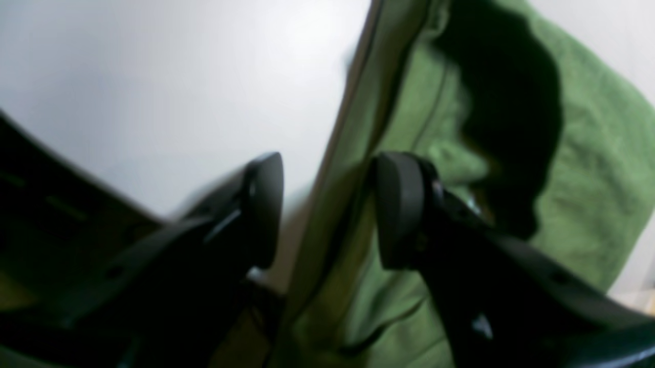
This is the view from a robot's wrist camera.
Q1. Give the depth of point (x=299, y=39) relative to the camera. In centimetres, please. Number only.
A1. 11.5

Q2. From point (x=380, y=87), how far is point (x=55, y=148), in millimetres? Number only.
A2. 118

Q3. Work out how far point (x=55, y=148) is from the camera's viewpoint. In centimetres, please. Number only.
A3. 8.5

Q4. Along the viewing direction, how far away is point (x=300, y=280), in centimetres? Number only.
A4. 11.6

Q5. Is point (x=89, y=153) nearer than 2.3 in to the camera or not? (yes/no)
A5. no

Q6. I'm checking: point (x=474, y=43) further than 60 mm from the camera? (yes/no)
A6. yes

